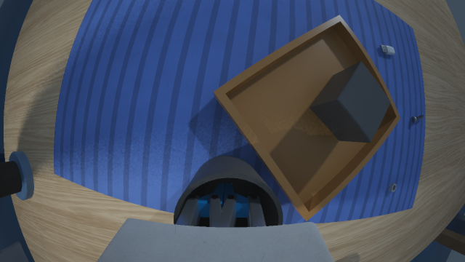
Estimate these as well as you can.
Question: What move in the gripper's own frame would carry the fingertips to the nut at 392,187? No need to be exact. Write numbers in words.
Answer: Right twenty-five centimetres, down five centimetres, forward four centimetres

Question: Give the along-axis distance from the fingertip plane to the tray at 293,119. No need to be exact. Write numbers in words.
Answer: Six centimetres

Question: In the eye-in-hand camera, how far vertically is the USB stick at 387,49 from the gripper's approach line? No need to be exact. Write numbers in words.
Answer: Up sixteen centimetres

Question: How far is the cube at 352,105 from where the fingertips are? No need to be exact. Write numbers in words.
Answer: Thirteen centimetres

